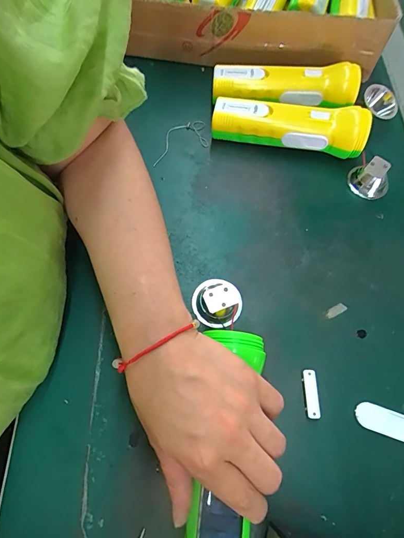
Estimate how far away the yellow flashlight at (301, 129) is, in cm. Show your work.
Opposite edges: (211, 123), (370, 134)
Physical span: about 18.1 cm
Span in pixels = sqrt((370 - 211)^2 + (134 - 123)^2) = 159 px
Focal length: about 340 px
Depth = focal length * physical span / span in pixels = 340 * 18.1 / 159 = 38.7 cm
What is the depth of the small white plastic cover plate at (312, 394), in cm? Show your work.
Opposite edges: (308, 369), (314, 420)
Physical span: about 4.3 cm
Span in pixels = sqrt((314 - 308)^2 + (420 - 369)^2) = 51 px
Depth = focal length * physical span / span in pixels = 340 * 4.3 / 51 = 28.7 cm
